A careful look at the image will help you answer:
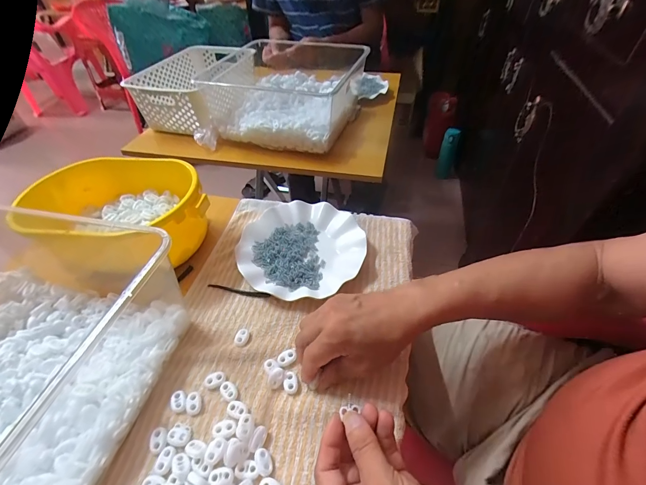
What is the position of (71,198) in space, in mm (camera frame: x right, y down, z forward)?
(-395, -69, 483)

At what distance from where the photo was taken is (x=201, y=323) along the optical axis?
39.0cm

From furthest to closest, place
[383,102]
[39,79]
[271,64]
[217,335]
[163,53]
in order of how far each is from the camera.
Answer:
[39,79] → [163,53] → [271,64] → [383,102] → [217,335]

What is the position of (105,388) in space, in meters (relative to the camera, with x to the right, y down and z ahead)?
(-0.216, 0.145, 0.306)

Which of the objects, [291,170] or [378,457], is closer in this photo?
[378,457]

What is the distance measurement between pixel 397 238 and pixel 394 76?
70.5cm

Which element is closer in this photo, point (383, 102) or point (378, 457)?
point (378, 457)

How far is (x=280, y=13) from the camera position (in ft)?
3.840

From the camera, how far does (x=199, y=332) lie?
1.249ft

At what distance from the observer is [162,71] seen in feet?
2.571

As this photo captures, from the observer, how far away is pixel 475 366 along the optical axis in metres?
0.400

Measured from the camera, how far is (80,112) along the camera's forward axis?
2173 millimetres

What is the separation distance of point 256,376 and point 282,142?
1.543 feet

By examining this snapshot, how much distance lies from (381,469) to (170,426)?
0.703 ft

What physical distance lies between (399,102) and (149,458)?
5.371 feet

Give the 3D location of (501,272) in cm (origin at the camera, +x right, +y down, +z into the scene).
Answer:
(18.7, 3.1, 32.1)

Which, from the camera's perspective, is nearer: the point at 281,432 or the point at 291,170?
the point at 281,432

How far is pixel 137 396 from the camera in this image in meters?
0.301

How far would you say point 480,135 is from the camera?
1.333m

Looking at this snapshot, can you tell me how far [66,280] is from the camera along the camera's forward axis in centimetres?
42.6

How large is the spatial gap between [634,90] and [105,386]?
83.8cm

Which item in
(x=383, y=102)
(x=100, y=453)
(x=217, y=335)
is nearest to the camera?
(x=100, y=453)

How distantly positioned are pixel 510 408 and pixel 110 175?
0.648 metres
